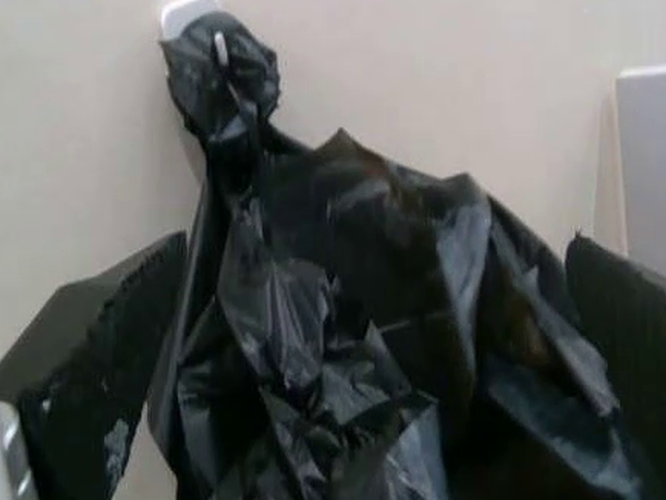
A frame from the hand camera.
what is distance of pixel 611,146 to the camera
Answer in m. 0.770m
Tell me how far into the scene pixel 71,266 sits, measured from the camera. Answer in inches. 14.0in
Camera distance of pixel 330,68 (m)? 0.474m
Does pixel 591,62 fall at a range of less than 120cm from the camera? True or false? True
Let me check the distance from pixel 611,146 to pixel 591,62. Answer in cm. 11.3cm
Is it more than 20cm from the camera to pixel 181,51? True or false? True
